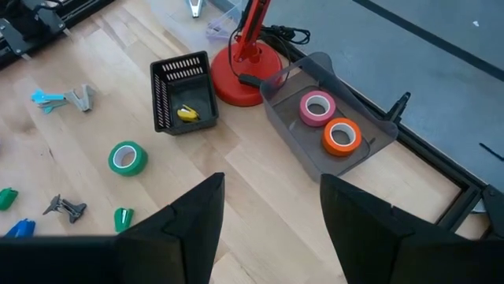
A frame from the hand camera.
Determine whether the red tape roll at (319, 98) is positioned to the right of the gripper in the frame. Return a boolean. True
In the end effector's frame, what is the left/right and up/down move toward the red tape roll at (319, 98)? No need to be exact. Shift 11 centimetres right and 4 centimetres down.
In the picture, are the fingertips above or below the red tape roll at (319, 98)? The fingertips appear below the red tape roll at (319, 98) in the picture.
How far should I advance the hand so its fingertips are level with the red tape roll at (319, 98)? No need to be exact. About 37 centimetres, forward only.
